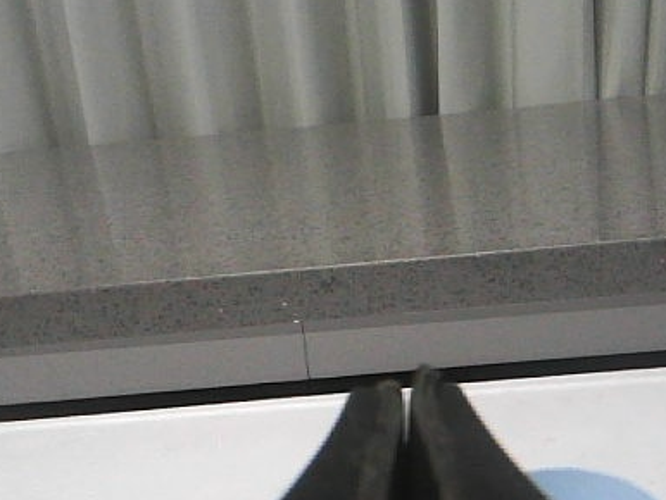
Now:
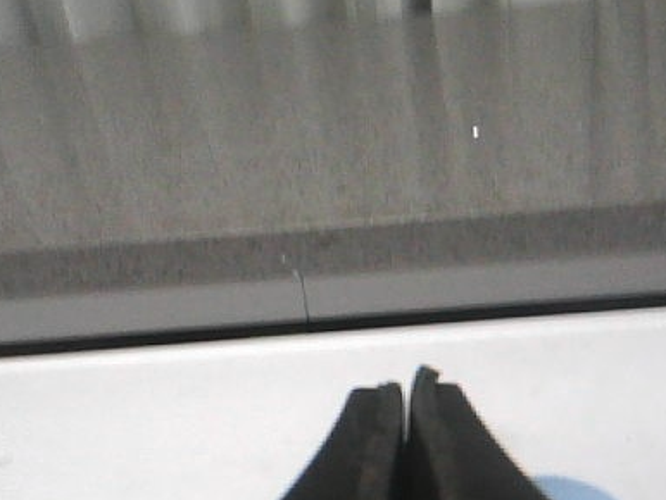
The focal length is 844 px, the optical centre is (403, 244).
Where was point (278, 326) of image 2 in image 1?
[277, 382]
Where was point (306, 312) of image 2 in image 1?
[307, 369]
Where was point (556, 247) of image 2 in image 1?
[566, 291]
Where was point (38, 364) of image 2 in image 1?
[24, 422]
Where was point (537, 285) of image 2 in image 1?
[548, 335]
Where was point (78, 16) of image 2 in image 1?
[95, 118]
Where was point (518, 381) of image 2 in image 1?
[530, 429]
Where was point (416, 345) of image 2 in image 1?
hidden
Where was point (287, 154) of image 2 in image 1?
[292, 216]
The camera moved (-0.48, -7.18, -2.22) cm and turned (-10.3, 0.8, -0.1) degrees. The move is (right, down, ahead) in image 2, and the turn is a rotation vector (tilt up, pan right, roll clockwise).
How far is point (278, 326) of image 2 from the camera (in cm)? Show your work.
Same point in image 1: (277, 382)
Lens distortion: small
Without the rotation = (277, 382) rotated by (10.3, -0.8, 0.1) degrees = (267, 229)
Parallax in y = 229 - 326 = -97 px
Pixels from centre = 229 - 244 = -15 px
Depth = (focal length × move down - pixels from centre × move ahead) / parallax = (844 × (-7.18) - (-15) × (-2.22)) / (-97) = (-6059.92 - 33.3) / (-97) = -6093.22 / (-97) = 62.8 cm
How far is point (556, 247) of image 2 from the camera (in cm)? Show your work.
Same point in image 1: (566, 291)
Lens distortion: small
Without the rotation = (566, 291) rotated by (10.3, -0.8, 0.1) degrees = (555, 139)
Parallax in y = 139 - 247 = -108 px
Pixels from centre = 139 - 244 = -105 px
Depth = (focal length × move down - pixels from centre × move ahead) / parallax = (844 × (-7.18) - (-105) × (-2.22)) / (-108) = (-6059.92 - 233.1) / (-108) = -6293.02 / (-108) = 58.3 cm
